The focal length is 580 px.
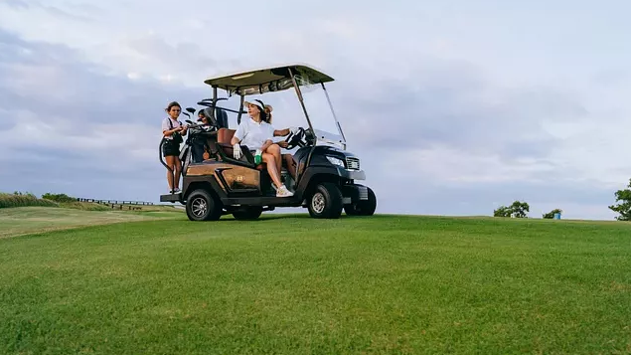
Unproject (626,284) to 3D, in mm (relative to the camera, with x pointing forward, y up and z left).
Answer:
(5657, -1037, -3006)

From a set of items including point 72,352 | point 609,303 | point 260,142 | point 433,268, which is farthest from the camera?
point 260,142

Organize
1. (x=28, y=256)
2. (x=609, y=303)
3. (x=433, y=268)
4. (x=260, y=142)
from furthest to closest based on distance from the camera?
(x=260, y=142) → (x=28, y=256) → (x=433, y=268) → (x=609, y=303)

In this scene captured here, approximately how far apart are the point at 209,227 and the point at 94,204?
17.0m

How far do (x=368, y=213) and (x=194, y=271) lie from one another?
25.2 ft

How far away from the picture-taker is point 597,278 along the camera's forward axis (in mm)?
5848

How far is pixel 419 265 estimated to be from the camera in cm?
627

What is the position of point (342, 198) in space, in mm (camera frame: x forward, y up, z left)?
(11719, -418, -537)

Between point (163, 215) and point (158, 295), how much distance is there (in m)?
14.3

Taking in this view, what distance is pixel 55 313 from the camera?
5029 mm

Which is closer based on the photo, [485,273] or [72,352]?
[72,352]

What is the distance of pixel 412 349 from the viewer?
417 centimetres

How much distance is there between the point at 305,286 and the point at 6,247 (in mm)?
6298

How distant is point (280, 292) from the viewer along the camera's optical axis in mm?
5281

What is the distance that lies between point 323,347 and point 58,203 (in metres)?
24.2

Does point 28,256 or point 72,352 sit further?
point 28,256

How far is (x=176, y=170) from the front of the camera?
45.1 feet

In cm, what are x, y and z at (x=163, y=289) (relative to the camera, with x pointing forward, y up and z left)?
(554, -107, 144)

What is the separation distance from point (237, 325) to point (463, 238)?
4.83 m

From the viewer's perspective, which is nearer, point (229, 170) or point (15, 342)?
point (15, 342)

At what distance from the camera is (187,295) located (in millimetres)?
5321

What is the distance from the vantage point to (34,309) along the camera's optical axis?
517 cm

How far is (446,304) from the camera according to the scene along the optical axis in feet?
16.2
